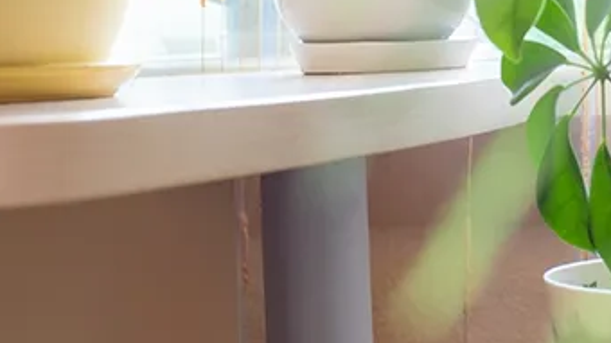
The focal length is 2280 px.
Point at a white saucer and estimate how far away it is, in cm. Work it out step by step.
Pixel: (381, 56)
Endpoints: (295, 58), (473, 52)
Apparent span = sqrt((473 - 295)**2 + (58 - 52)**2) = 178 px
Real span ~ 10.8 cm
Distance = focal length * real span / apparent span = 2280 * 10.8 / 178 = 138.3 cm
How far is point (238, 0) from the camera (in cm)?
173.2
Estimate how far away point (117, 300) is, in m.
1.62
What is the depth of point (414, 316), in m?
1.69
